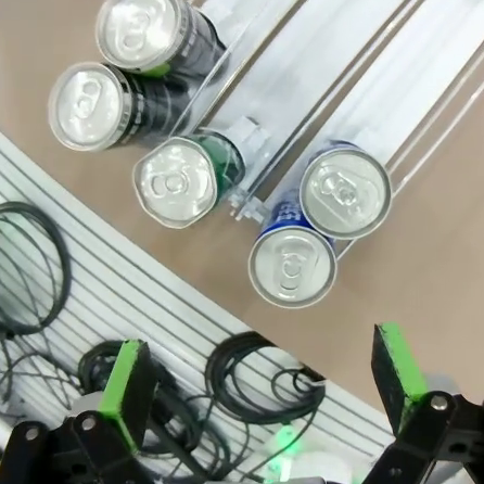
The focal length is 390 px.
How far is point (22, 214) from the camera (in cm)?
52.5
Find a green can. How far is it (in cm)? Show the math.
Pixel: (182, 179)
Opposite edges: (162, 144), (213, 207)
Size in pixels = sqrt((213 - 162)**2 + (207 - 144)**2) = 81 px
Actual size ~ 4.6 cm
Depth = focal length * actual size / size in pixels = 390 * 4.6 / 81 = 22.1 cm
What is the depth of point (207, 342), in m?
0.569
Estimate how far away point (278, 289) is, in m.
0.229
